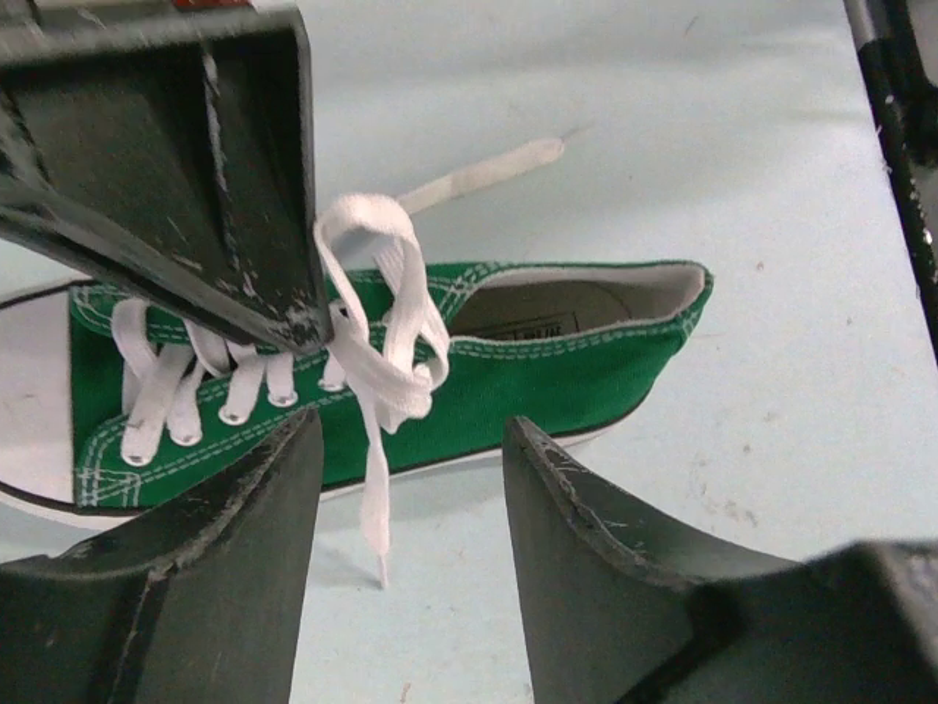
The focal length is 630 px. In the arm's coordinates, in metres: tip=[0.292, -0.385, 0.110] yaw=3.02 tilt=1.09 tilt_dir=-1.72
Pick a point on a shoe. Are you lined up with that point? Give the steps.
Shoe: pixel (94, 404)
Spot straight below the gripper: (398, 447)
Offset right in the image ≈ -0.098 m
Offset up in the image ≈ 0.012 m
Image right, in the arm's axes = (cos(yaw), sin(yaw)) = (cos(3.02), sin(3.02)) = (-0.993, 0.121)
Image up, in the arm's axes = (-sin(yaw), cos(yaw)) = (-0.121, -0.993)
Move = offset right · image right + offset up · image up = -0.098 · (-0.993, 0.121) + 0.012 · (-0.121, -0.993) = (0.096, -0.024) m
Goal = tip + move = (0.292, -0.385) + (0.096, -0.024) = (0.388, -0.409) m
Length of the move = √(0.096² + (-0.024)²) = 0.099 m
Lined up (within 0.02 m)? 0.099 ≥ 0.02, so no
